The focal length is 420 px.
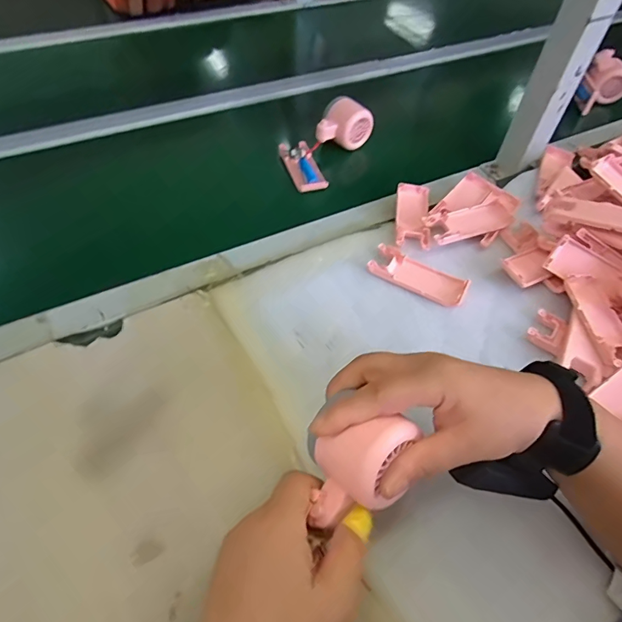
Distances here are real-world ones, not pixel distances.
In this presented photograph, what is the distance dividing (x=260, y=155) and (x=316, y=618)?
28.27 inches

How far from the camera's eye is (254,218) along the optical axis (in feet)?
2.480

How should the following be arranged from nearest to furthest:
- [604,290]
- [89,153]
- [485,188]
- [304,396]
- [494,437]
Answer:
[494,437] < [304,396] < [604,290] < [485,188] < [89,153]

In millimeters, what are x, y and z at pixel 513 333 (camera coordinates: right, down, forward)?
(203, 23, 422)

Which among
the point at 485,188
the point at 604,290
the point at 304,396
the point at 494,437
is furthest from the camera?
the point at 485,188

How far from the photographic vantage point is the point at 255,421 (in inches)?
14.45

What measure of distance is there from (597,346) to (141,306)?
44.5cm

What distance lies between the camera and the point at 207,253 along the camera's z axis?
29.54 inches

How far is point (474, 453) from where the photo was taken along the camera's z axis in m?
0.241

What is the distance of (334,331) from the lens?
0.422 meters

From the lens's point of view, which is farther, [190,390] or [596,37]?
[596,37]

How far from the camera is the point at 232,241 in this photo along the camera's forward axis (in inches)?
29.72

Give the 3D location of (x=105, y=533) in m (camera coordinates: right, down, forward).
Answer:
(-0.148, 0.160, 0.303)

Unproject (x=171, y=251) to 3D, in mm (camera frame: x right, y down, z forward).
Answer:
(-244, -104, 735)

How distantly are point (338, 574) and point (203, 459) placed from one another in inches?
6.42

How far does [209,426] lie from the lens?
1.194 feet

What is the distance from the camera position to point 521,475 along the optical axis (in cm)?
28.1

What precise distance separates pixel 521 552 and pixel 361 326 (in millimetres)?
225

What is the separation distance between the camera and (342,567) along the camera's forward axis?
223 mm

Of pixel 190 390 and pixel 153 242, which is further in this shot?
pixel 153 242

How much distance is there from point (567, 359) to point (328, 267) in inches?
9.95
